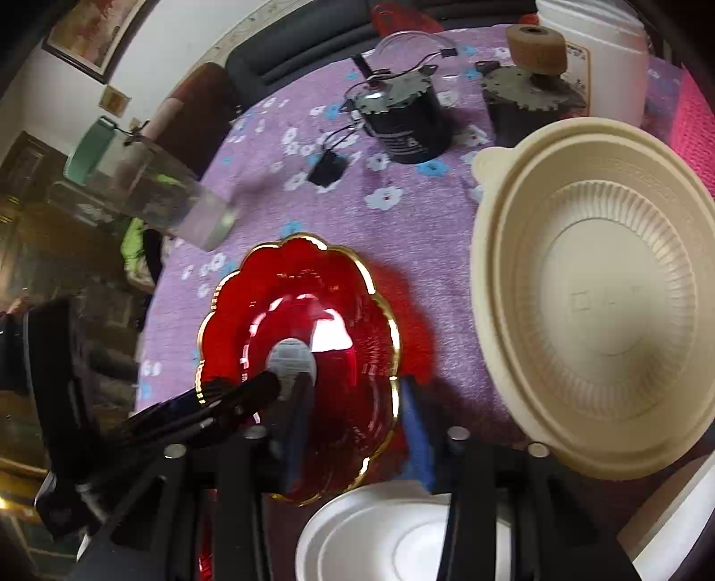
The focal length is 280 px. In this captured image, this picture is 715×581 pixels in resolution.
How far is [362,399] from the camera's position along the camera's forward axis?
14.0 centimetres

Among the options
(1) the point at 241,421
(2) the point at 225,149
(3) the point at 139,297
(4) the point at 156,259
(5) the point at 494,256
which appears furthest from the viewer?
(3) the point at 139,297

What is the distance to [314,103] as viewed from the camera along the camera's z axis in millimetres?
277

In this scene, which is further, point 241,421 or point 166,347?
point 166,347

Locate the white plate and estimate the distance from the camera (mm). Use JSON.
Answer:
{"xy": [393, 536], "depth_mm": 110}

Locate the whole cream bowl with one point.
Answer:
[599, 304]

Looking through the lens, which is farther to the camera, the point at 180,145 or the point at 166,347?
the point at 180,145

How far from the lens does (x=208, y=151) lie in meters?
1.082

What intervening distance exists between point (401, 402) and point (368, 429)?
3.7cm

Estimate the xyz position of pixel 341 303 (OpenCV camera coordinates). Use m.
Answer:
(-0.007, -0.003, 0.155)

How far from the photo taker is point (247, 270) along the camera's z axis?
171 millimetres

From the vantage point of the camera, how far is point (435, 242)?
0.153 meters

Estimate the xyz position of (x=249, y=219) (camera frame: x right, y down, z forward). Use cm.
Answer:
(-10.8, -9.3, 26.3)

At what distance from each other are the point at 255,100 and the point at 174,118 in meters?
0.419

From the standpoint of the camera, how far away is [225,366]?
179mm

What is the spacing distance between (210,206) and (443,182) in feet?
0.776

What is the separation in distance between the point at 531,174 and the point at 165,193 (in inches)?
11.46

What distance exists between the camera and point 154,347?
0.297 metres

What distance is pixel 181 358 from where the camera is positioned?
259 millimetres
